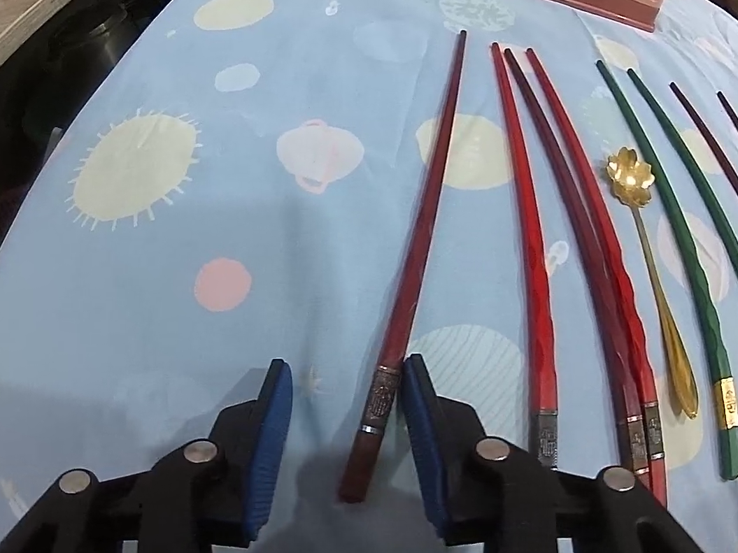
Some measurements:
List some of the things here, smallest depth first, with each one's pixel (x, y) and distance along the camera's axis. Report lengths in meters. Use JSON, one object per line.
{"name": "dark red chopstick", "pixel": [632, 435], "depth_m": 0.109}
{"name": "dark red chopstick", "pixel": [356, 478], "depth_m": 0.111}
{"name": "dark red chopstick", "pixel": [542, 396], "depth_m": 0.118}
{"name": "gold flower spoon", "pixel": [632, 180], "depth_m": 0.159}

